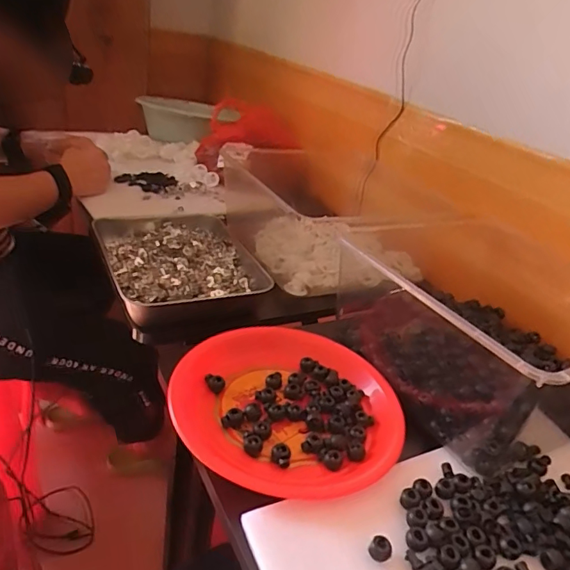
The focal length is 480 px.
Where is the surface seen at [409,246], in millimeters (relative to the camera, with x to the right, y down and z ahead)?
(210, -64, 818)

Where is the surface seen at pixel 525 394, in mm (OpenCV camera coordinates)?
(255, 116, 513)

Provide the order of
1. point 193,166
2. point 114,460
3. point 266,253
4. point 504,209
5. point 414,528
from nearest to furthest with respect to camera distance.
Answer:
point 414,528
point 504,209
point 266,253
point 193,166
point 114,460

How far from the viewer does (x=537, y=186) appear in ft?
1.961

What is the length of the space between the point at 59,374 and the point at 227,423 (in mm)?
566

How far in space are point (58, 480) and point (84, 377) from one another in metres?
0.430

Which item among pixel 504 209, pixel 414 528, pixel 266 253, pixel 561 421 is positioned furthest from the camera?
pixel 266 253

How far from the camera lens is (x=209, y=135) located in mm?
1057

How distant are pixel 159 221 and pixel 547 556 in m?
0.640

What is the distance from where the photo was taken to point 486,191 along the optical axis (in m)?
0.648

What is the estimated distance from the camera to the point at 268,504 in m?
0.392

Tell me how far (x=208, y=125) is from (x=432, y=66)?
472mm

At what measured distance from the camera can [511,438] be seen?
483 millimetres

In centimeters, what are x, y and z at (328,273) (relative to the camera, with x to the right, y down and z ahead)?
(6.6, -1.7, 73.1)

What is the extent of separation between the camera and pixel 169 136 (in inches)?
47.23

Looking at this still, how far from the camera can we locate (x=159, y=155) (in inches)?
42.61

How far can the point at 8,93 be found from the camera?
90.4 cm

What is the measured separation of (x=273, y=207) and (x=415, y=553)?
0.688 m

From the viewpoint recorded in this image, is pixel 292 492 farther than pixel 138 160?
No

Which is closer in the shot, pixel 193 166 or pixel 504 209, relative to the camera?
pixel 504 209

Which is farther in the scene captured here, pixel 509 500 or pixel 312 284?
pixel 312 284

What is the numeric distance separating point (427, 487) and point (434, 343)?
185 mm

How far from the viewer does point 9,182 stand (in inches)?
26.45
